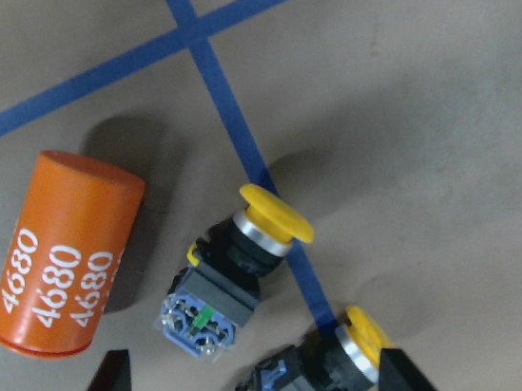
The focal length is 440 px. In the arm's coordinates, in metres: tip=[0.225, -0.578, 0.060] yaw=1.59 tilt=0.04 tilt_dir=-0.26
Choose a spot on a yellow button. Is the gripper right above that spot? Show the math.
Yellow button: at (236, 270)
Spot straight below the gripper: (253, 324)
Gap right in the image ≈ -0.008 m
Gap up in the image ≈ 0.022 m
Image right, in the arm's axes = (cos(yaw), sin(yaw)) = (cos(1.59), sin(1.59)) = (-0.019, 1.000)
Image up, in the arm's axes = (-sin(yaw), cos(yaw)) = (-1.000, -0.019)
Move = gap right × image right + gap up × image up = -0.008 × (-0.019, 1.000) + 0.022 × (-1.000, -0.019) = (-0.022, -0.008) m
Target = tip + move = (0.225, -0.578) + (-0.022, -0.008) = (0.203, -0.586) m
Length of the move = √((-0.022)² + (-0.008)²) = 0.023 m
Lined up (within 0.02 m)? 0.023 ≥ 0.02, so no
